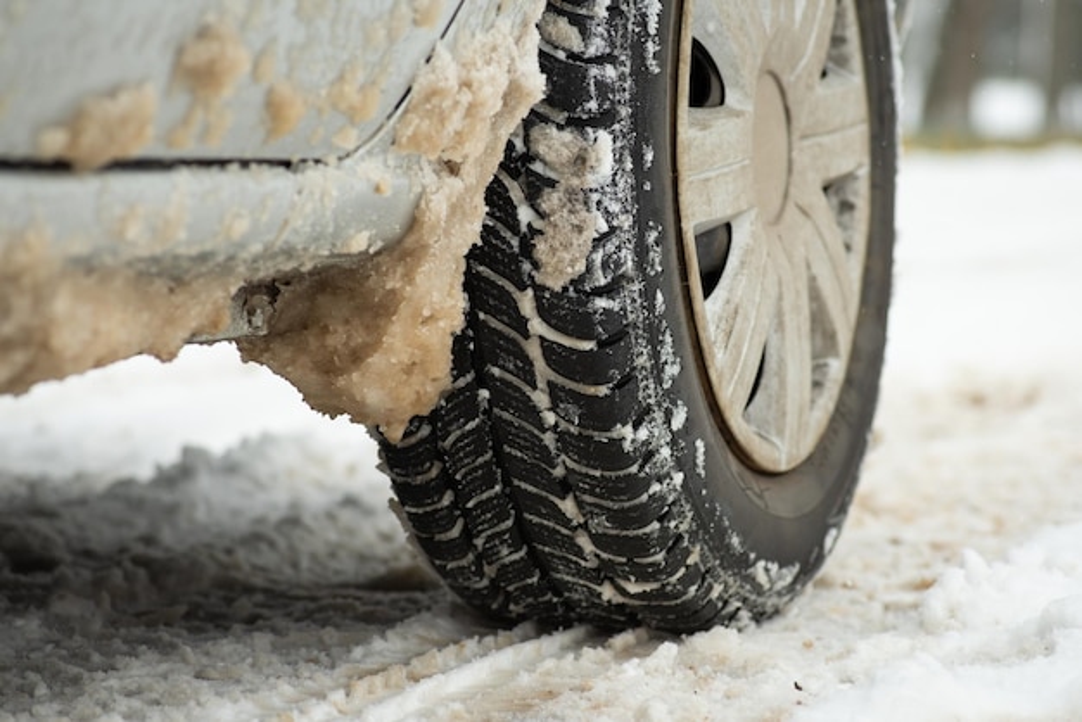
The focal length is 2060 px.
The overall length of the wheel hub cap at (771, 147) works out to 0.09 metres.
